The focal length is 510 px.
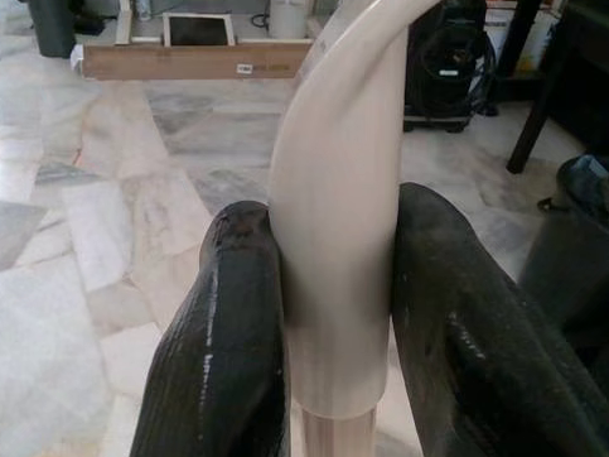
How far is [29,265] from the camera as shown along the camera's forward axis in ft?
3.298

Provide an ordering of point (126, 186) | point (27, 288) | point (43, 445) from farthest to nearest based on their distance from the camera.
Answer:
point (126, 186) → point (27, 288) → point (43, 445)

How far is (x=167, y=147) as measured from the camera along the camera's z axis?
1377mm

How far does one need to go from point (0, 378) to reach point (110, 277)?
265mm

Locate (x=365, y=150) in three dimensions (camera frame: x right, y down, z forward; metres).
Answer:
(0.009, -0.011, 0.073)

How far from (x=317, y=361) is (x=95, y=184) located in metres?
1.244

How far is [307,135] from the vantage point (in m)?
0.072

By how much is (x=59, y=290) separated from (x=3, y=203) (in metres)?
0.326

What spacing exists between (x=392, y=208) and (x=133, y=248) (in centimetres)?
106.3

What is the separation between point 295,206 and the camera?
0.078 m

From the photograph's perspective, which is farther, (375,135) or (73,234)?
(73,234)

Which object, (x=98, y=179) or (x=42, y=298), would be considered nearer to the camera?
(x=42, y=298)

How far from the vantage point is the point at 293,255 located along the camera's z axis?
0.272 feet

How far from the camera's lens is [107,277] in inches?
39.57

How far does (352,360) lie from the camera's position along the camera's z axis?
9.6 cm

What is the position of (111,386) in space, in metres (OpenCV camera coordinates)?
(-0.322, 0.263, 0.832)

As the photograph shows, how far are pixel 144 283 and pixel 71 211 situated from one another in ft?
0.965

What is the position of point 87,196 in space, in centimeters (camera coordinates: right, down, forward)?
(-51.5, -7.7, 118.7)

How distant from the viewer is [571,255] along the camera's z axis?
0.963 meters

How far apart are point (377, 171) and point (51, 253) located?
1.104m

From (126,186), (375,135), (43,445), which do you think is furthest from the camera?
(126,186)

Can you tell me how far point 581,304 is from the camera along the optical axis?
38.49 inches
